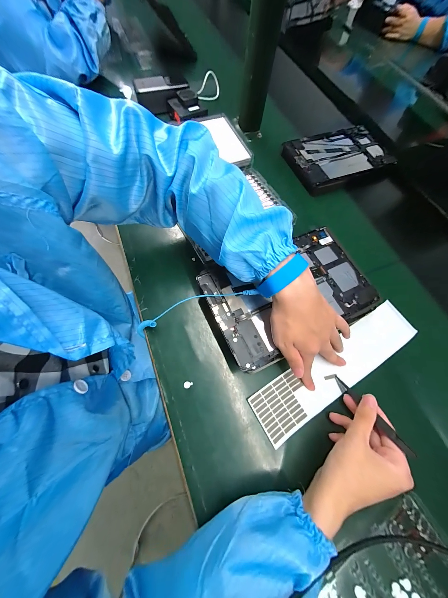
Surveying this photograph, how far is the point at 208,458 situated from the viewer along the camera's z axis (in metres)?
0.265

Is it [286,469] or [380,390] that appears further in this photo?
[380,390]

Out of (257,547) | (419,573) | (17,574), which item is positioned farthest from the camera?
(419,573)

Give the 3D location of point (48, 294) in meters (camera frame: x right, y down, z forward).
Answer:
(-0.158, -0.004, 0.182)

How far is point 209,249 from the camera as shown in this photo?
266mm

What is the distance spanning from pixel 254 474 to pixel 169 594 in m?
0.125

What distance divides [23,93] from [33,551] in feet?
1.183

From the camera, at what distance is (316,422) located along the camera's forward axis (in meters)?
0.289

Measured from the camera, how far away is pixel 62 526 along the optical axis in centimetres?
18.2

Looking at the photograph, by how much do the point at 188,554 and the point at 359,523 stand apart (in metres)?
0.206

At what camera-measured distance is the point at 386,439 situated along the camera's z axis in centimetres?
24.7

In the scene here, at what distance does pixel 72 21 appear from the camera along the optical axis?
46.6cm

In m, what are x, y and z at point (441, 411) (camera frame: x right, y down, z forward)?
(0.339, 0.175, 0.316)

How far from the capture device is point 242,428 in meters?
0.280

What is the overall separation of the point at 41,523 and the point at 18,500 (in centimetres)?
4.0

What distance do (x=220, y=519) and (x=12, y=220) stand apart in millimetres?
354

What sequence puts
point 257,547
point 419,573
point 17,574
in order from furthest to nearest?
point 419,573 → point 257,547 → point 17,574

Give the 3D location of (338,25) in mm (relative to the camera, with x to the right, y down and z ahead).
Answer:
(462, -1100, 816)

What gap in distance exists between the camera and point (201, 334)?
32.6 centimetres

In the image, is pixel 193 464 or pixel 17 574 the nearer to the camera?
pixel 17 574

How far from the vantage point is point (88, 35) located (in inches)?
19.17

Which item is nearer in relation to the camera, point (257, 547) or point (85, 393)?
point (257, 547)
